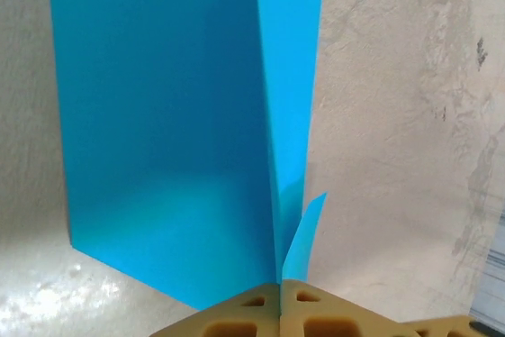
the paper plane @ (x=171, y=135) in-plane gripper correction (m): left: 0.03, up: 0.03
fingers to the paper plane @ (x=171, y=135) forward along the tool axis (m): 0.03
